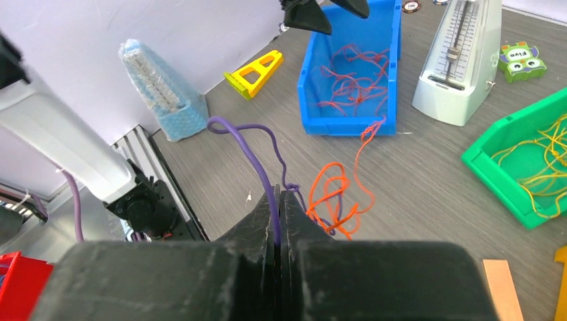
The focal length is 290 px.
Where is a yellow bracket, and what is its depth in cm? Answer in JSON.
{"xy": [265, 66], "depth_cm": 69.1}
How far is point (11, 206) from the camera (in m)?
0.663
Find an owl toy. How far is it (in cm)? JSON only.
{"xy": [520, 63], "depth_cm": 46.3}
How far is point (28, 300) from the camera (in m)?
0.528
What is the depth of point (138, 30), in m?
0.611
